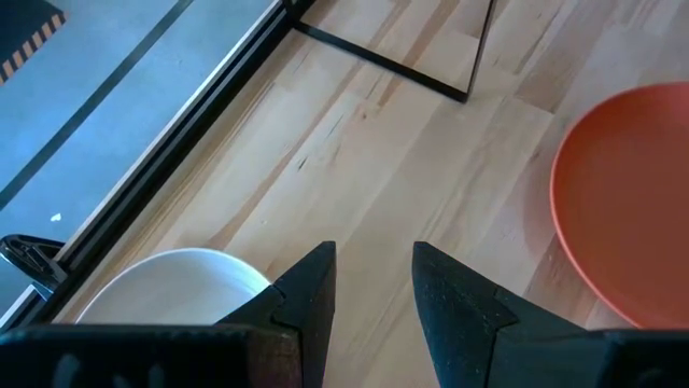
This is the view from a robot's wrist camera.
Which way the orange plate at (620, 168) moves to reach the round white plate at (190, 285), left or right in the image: left.
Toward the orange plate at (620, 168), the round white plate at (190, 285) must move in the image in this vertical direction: up.
